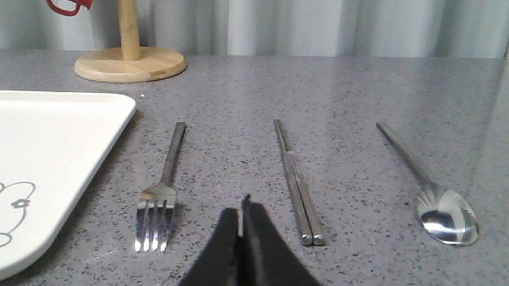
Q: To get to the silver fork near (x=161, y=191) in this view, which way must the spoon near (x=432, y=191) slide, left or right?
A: left
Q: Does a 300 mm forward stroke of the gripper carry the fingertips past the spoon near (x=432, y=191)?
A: yes
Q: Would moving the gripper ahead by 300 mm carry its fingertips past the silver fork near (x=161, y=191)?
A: yes
